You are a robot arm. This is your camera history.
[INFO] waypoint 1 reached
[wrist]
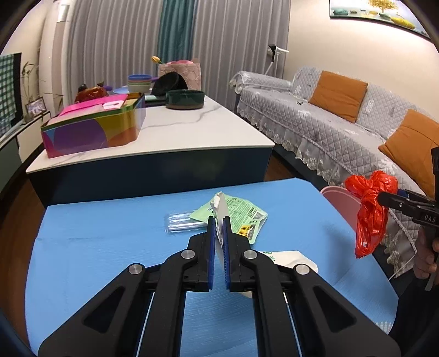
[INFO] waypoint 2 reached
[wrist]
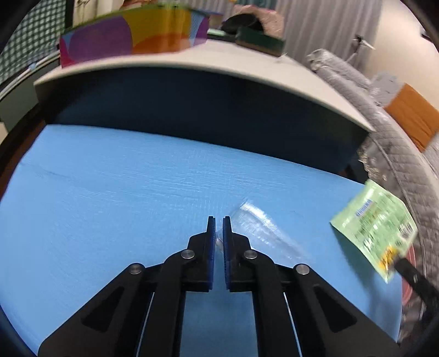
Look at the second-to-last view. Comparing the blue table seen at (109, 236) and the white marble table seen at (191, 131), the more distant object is the white marble table.
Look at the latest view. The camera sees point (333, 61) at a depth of 38 inches.
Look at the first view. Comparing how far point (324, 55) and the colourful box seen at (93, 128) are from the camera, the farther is point (324, 55).
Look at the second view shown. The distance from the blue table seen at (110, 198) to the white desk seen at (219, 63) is 7 inches.
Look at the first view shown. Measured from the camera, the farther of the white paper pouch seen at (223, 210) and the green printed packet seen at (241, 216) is the green printed packet.
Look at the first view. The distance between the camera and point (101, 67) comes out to 50 inches.
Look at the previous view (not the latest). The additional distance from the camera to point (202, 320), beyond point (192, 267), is 3 inches.
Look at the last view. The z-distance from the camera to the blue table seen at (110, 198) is 6 inches.
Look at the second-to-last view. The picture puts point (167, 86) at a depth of 23 inches.
